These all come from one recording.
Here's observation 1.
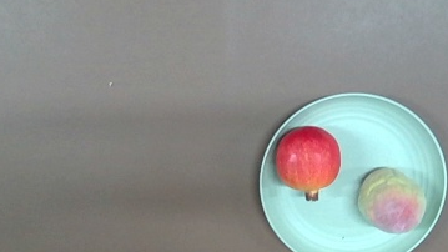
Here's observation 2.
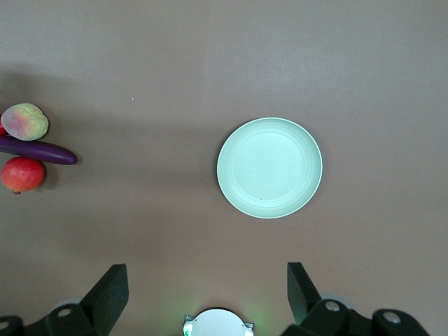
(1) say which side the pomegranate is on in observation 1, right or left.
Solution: right
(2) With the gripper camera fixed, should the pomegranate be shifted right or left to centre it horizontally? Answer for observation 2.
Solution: right
